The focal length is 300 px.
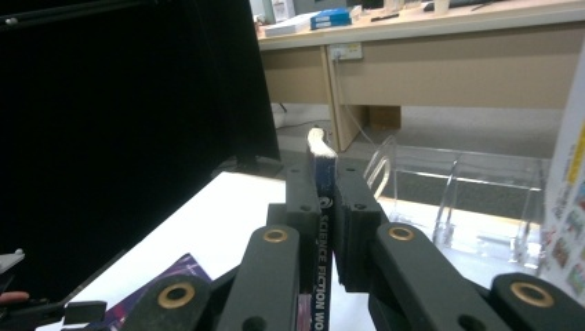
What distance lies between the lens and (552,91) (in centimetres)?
120.3

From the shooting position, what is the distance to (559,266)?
31.5 centimetres

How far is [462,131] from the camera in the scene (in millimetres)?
1822

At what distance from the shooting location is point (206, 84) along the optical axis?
5.145ft

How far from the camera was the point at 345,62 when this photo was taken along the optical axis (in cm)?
156.5

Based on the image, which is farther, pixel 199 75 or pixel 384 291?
pixel 199 75

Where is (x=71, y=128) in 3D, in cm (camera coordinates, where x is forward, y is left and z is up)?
(110.1, 81.9, 13.8)

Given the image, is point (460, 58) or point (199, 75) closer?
point (460, 58)

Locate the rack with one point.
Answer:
(455, 186)

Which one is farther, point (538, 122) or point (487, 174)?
point (538, 122)

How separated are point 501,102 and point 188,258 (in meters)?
1.438

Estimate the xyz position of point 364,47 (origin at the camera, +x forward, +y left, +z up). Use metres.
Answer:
(1.464, -0.356, 0.581)

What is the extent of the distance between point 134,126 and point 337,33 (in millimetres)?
1053

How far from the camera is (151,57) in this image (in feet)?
4.349

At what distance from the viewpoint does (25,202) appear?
39.75 inches

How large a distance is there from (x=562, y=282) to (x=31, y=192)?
1374mm

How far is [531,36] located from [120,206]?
179.7 centimetres

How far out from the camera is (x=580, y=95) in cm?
26.1
